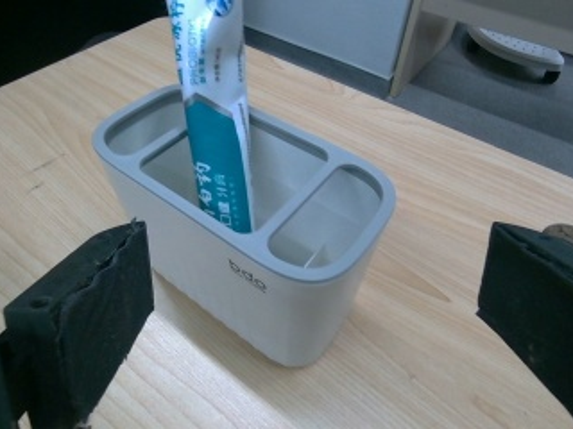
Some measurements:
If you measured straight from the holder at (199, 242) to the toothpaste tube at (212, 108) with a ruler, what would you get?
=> About 0.066 meters.
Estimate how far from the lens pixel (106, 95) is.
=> About 0.413 meters.
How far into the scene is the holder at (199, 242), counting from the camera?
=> About 0.178 meters.
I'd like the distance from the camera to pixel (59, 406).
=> About 0.060 meters.
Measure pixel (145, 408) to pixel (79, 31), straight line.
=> About 1.618 meters.
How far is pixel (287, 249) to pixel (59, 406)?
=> About 0.212 meters.
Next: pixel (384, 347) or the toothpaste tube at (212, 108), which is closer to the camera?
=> The toothpaste tube at (212, 108).
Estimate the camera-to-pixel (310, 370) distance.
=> About 0.235 meters.
